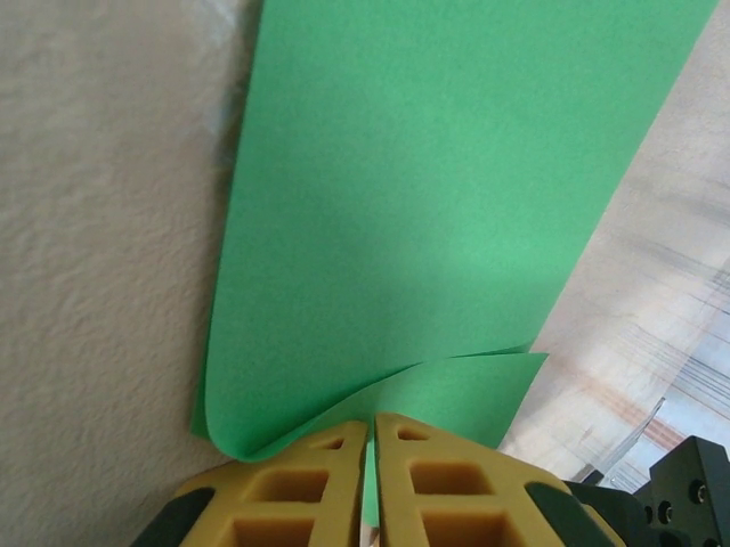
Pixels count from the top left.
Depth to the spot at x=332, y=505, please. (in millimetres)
59 millimetres, roughly.
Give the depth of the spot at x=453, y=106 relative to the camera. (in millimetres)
The camera is 65 millimetres from the spot at x=453, y=106.
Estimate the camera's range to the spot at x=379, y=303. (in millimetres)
Roughly 75 millimetres.
